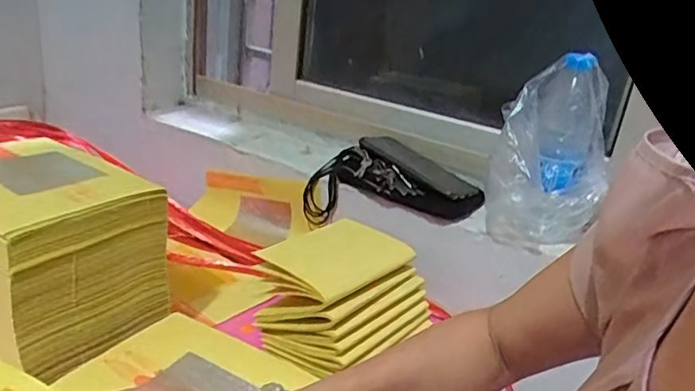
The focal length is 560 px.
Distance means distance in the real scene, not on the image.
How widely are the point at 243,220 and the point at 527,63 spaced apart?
2.082 ft

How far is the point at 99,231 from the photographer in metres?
0.509

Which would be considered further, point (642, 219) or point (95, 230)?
point (95, 230)

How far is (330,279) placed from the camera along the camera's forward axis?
1.791ft

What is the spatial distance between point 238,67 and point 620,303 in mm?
835

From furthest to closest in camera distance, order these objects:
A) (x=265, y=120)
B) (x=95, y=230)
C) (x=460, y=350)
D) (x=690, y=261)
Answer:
(x=265, y=120) → (x=95, y=230) → (x=460, y=350) → (x=690, y=261)

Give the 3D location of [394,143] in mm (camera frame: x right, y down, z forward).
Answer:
(66, -72, 778)

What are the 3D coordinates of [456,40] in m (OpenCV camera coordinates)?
(0.190, -0.271, 0.981)

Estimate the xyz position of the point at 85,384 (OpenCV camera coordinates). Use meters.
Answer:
(-0.217, 0.157, 0.464)

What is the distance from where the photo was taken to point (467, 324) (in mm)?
456

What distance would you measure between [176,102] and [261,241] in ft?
1.048

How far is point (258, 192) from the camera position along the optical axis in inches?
33.70

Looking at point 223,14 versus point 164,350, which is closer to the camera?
point 164,350

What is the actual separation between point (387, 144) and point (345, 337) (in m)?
0.311

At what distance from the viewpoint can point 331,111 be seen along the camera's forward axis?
34.38 inches

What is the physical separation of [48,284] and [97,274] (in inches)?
1.80

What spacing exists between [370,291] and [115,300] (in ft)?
0.834

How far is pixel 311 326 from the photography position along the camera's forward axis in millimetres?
561

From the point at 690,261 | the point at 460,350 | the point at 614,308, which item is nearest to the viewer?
the point at 690,261

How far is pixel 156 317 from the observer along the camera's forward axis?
0.593 meters

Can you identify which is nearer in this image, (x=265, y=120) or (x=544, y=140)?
(x=544, y=140)

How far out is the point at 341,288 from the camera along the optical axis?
55.6 cm

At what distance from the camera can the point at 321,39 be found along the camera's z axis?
2.820 ft
